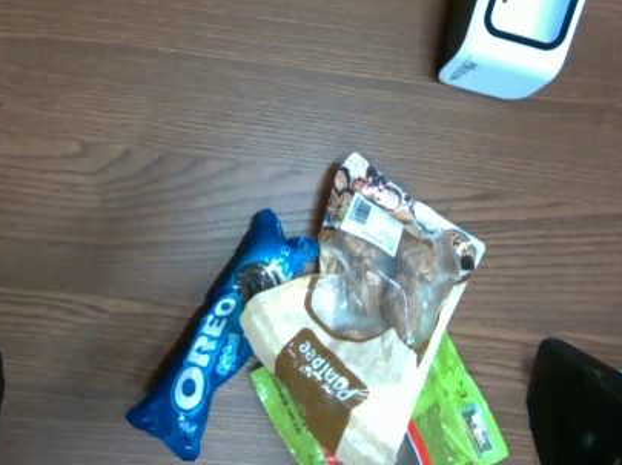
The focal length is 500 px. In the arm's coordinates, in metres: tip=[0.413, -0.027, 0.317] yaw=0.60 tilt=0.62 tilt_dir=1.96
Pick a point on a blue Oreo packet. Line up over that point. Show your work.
Blue Oreo packet: at (169, 416)
Going straight down, the gripper lands at: (197, 286)
Gap right in the image ≈ -0.019 m
Gap up in the image ≈ -0.091 m
Image right, in the arm's axes = (cos(yaw), sin(yaw)) = (cos(0.60), sin(0.60)) = (0.825, 0.565)
Image up, in the arm's axes = (-sin(yaw), cos(yaw)) = (-0.565, 0.825)
Move = gap right × image right + gap up × image up = -0.019 × (0.825, 0.565) + (-0.091) × (-0.565, 0.825) = (0.036, -0.086) m
Target = tip + move = (0.413, -0.027) + (0.036, -0.086) = (0.449, -0.113) m
Distance to move = √(0.036² + (-0.086)²) = 0.093 m
Lined up already (within 0.02 m)? 0.093 ≥ 0.02, so no
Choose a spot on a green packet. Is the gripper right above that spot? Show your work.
Green packet: at (452, 435)
Going straight down, the gripper lands at: (197, 286)
Gap right in the image ≈ 0.207 m
Gap up in the image ≈ -0.116 m
Image right, in the arm's axes = (cos(yaw), sin(yaw)) = (cos(0.60), sin(0.60)) = (0.825, 0.565)
Image up, in the arm's axes = (-sin(yaw), cos(yaw)) = (-0.565, 0.825)
Move = gap right × image right + gap up × image up = 0.207 × (0.825, 0.565) + (-0.116) × (-0.565, 0.825) = (0.236, 0.021) m
Target = tip + move = (0.413, -0.027) + (0.236, 0.021) = (0.649, -0.006) m
Distance to move = √(0.236² + 0.021²) = 0.237 m
Lined up (within 0.02 m)? 0.237 ≥ 0.02, so no
